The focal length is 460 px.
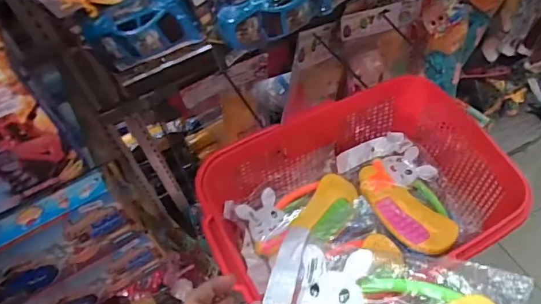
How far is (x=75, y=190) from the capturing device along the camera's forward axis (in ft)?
2.19

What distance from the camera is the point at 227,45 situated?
0.64 m

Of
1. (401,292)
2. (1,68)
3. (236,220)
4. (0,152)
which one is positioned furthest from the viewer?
(236,220)

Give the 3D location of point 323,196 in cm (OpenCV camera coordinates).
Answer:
(8.4, 7.1, 70.9)

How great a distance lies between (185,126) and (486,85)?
0.99 metres

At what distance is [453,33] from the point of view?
991 mm

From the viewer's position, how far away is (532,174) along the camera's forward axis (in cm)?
155.8

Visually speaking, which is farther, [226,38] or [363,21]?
[363,21]

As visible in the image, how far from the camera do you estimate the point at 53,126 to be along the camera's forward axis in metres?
0.58

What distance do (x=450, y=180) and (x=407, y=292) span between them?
1.208 ft

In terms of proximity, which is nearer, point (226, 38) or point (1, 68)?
point (1, 68)

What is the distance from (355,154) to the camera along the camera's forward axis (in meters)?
0.76

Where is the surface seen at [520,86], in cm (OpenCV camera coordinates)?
(83.6, -21.7, 151.7)

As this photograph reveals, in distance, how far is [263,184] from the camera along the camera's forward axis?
0.72 meters

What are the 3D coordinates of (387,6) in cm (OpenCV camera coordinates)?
(24.1, -29.6, 95.7)

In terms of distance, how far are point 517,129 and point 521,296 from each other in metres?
1.33

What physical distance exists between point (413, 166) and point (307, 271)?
38.2cm

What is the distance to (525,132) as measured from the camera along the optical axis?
1.53m

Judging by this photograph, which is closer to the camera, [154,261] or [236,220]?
[236,220]

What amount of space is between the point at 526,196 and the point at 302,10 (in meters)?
0.37

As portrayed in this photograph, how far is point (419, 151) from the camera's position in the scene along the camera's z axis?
2.467ft

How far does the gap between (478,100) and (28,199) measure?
4.479 ft

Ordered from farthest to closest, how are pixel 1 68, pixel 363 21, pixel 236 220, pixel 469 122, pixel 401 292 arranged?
1. pixel 363 21
2. pixel 236 220
3. pixel 469 122
4. pixel 1 68
5. pixel 401 292
